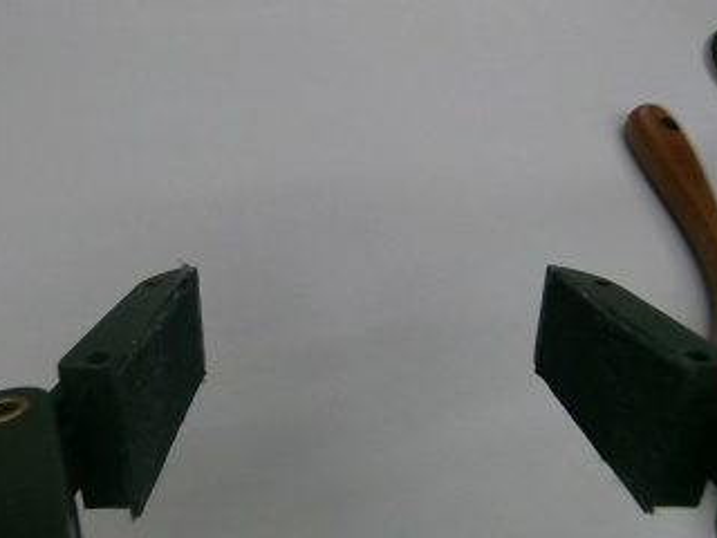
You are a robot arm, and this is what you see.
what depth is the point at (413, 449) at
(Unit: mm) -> 145 millimeters.
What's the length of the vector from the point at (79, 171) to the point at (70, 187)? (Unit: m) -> 0.008 meters.
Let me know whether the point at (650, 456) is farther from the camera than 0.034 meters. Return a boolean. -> True
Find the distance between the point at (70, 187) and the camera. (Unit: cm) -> 17.7 centimeters.
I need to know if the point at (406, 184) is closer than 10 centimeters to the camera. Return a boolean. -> False
